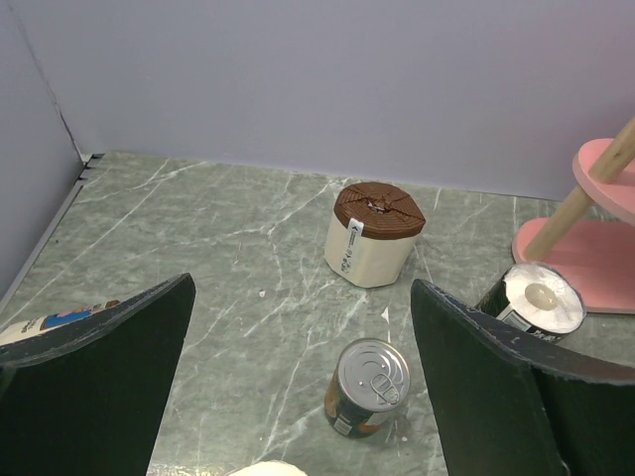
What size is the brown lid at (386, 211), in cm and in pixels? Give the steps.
True size ≈ 11.9 cm
Endpoints: (333, 211), (420, 211)
Apparent size = 420 − 333 = 87 px
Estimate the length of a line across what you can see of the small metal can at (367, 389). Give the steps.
True size ≈ 6.9 cm
Endpoints: (333, 376), (401, 402)
Apparent size = √((401 − 333)² + (402 − 376)²) = 73 px
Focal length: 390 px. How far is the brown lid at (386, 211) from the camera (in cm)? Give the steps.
Distance from the camera = focal length × true size / apparent size = 390 × 11.9 / 87 = 53.3 cm
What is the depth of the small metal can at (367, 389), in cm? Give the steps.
Distance from the camera = focal length × true size / apparent size = 390 × 6.9 / 73 = 36.9 cm
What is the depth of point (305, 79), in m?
0.595
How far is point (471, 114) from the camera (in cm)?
62.7
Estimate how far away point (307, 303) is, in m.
0.547
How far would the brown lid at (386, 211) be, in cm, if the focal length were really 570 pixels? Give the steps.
Distance from the camera = focal length × true size / apparent size = 570 × 11.9 / 87 = 78.0 cm
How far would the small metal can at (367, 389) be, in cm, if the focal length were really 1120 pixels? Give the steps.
Distance from the camera = focal length × true size / apparent size = 1120 × 6.9 / 73 = 105.9 cm
